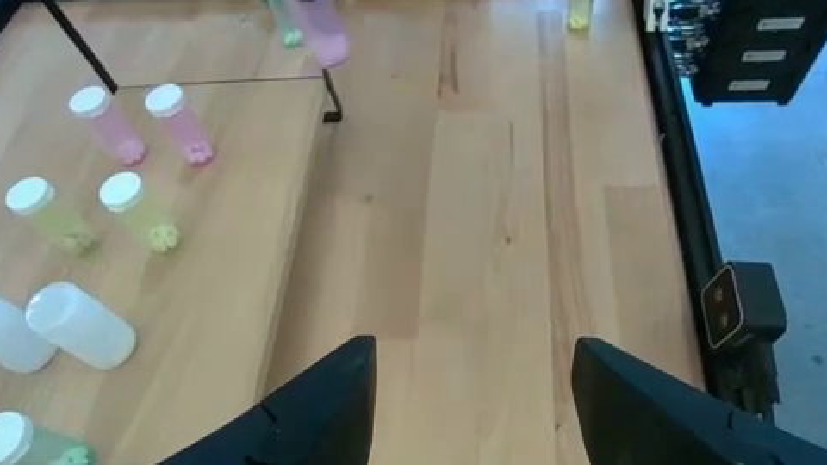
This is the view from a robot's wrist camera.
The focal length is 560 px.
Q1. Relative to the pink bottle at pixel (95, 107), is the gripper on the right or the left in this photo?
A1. right

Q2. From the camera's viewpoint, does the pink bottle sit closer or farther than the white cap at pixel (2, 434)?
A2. farther

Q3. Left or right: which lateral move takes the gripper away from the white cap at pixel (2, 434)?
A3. right

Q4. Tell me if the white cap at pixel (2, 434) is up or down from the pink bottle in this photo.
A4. down

